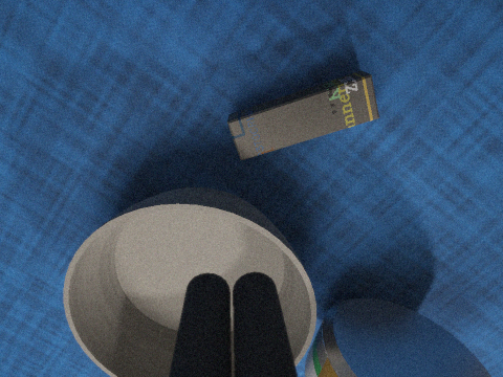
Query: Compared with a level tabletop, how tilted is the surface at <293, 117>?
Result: 0°
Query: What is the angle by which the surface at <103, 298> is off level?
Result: 74°
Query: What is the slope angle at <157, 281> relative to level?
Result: 0°
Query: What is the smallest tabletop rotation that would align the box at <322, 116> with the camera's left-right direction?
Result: 18°
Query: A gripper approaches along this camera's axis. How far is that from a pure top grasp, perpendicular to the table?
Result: 23°
